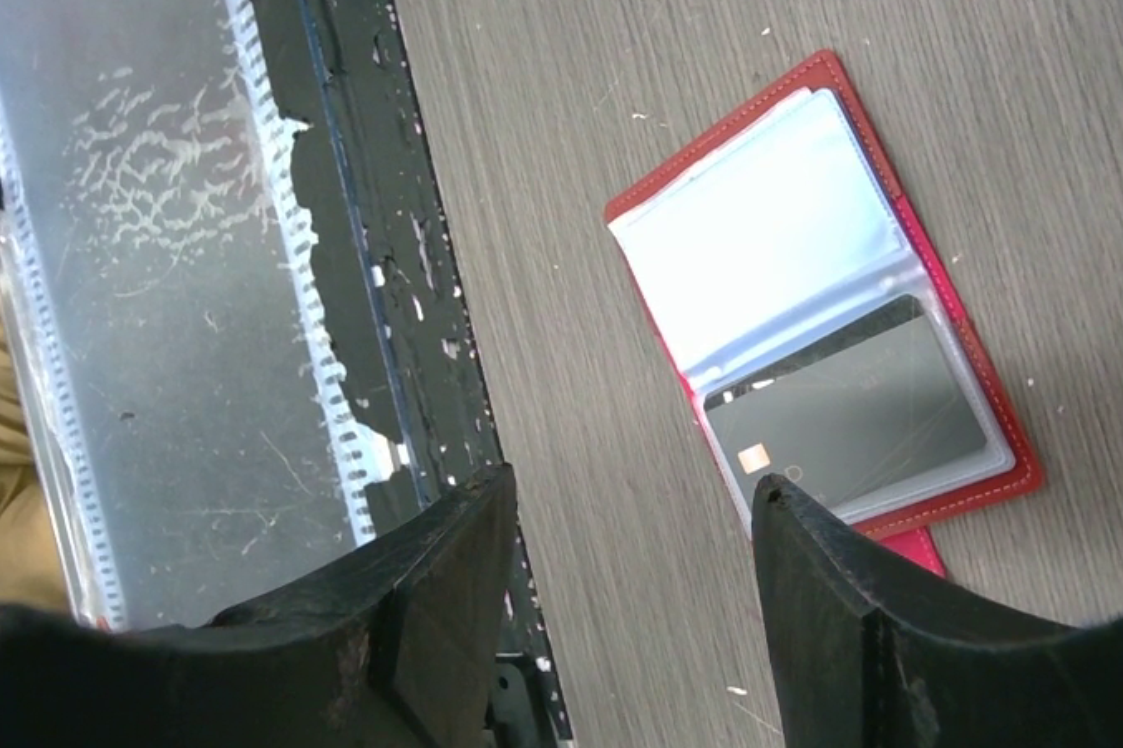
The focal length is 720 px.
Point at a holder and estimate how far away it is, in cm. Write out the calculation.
Position in the image: (780, 228)
Edges: (692, 408), (950, 279)
Apparent span = √((950 - 692)² + (408 - 279)²) = 288 px
Actual span ≈ 10.0 cm
Depth = focal length × actual span / apparent span = 720 × 10.0 / 288 = 25.0 cm
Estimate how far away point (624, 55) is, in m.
0.28
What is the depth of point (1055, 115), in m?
0.21
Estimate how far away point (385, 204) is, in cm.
36.5
